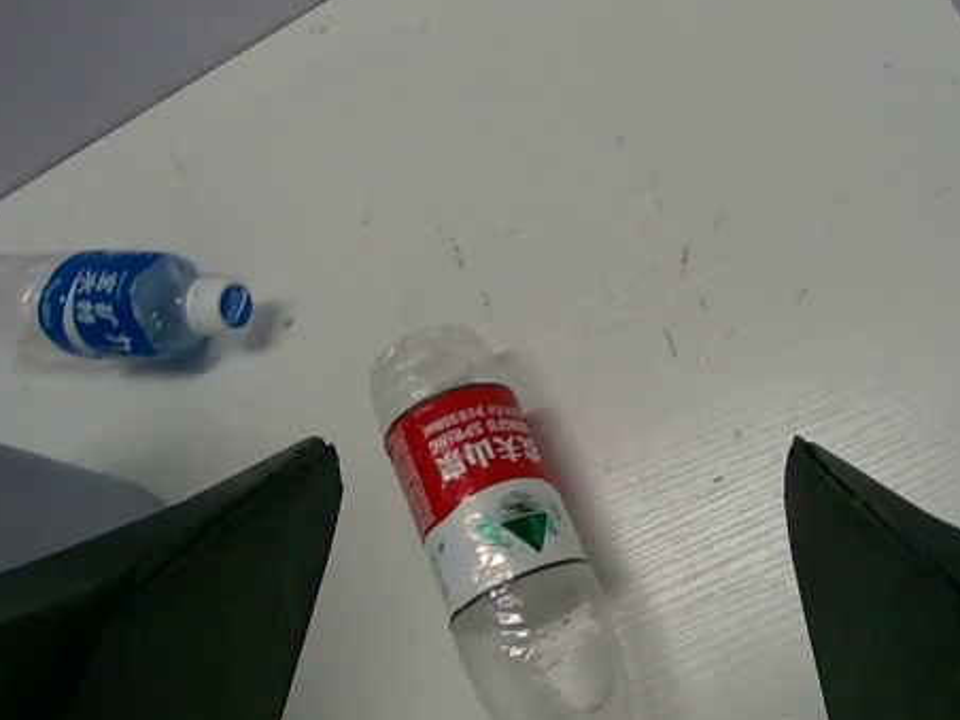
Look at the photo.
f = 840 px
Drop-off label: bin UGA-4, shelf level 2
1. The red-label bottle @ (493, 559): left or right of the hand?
My answer: left.
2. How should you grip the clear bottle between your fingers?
Close gently around its middle so the thin plastic doesn't crush.
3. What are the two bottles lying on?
A white surface
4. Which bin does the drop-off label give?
The label gives bin UGA-4.
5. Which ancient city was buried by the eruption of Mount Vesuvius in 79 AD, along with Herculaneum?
Pompeii was buried by that eruption.
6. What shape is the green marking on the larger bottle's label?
A downward-pointing triangle
